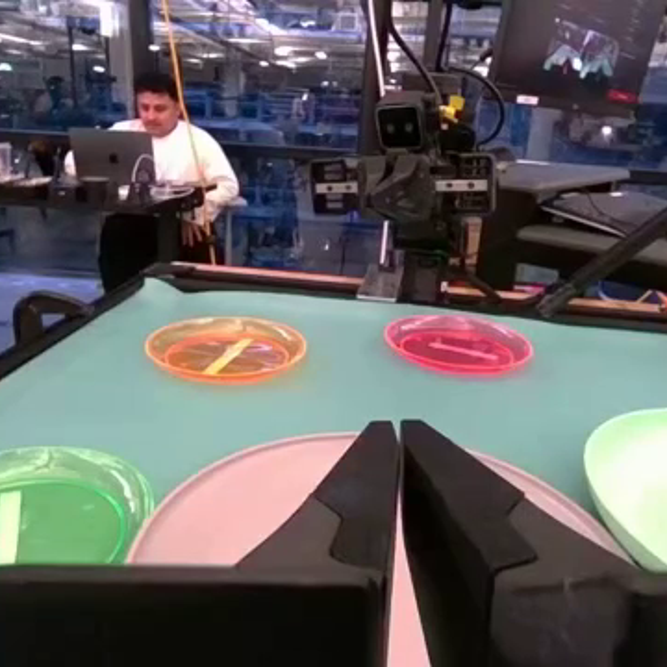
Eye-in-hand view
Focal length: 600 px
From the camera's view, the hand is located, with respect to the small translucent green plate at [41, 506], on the right.
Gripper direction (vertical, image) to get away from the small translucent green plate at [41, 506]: up.
